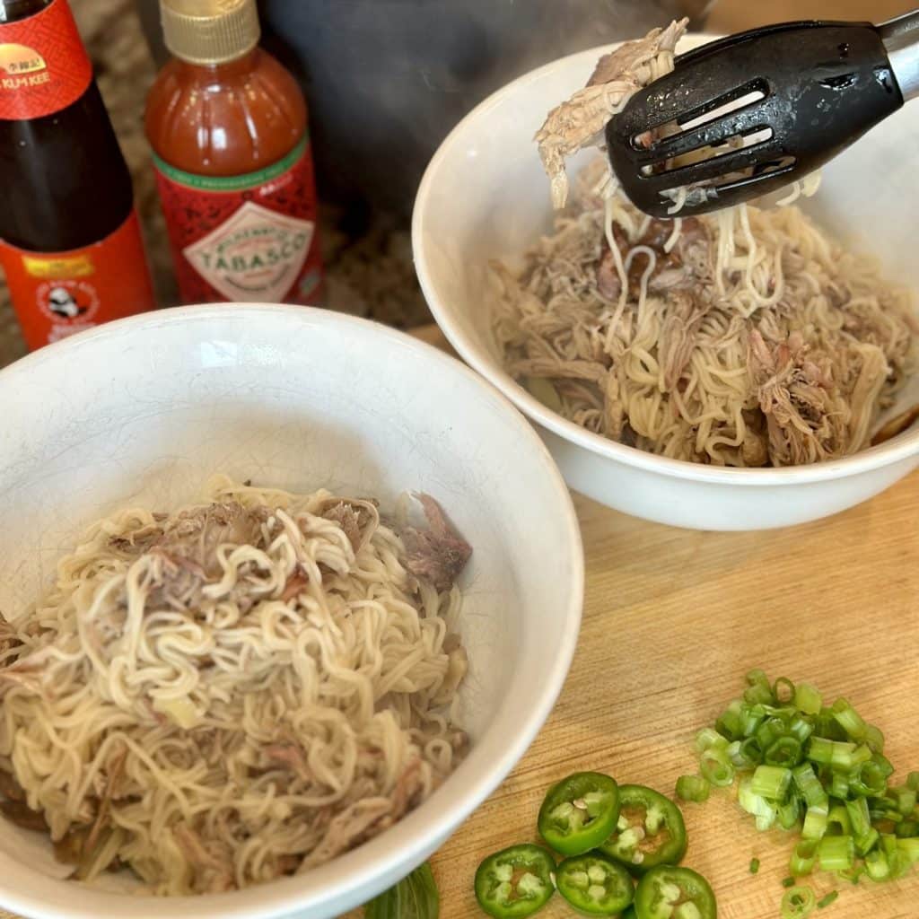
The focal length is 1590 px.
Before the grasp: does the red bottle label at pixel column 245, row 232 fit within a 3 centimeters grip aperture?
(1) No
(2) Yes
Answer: 1
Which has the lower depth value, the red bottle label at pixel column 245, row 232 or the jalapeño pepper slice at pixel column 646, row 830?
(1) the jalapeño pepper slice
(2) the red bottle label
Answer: 1
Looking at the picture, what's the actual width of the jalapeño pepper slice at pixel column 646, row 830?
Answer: 2.6 centimeters.
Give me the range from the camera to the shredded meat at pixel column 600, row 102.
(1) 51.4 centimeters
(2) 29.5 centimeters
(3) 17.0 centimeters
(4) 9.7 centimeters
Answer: 1
